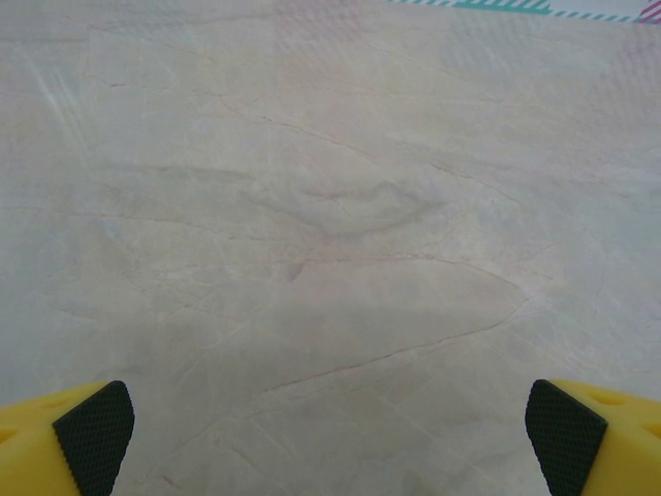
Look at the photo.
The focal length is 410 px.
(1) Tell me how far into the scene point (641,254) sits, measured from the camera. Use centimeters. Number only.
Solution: 19.1
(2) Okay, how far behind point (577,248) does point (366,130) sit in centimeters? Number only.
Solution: 4.4
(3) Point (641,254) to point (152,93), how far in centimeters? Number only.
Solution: 27.9
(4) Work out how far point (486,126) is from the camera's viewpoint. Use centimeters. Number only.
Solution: 24.5
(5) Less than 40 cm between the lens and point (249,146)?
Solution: yes
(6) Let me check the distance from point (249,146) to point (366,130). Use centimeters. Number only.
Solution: 6.8
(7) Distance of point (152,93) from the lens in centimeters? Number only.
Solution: 24.5
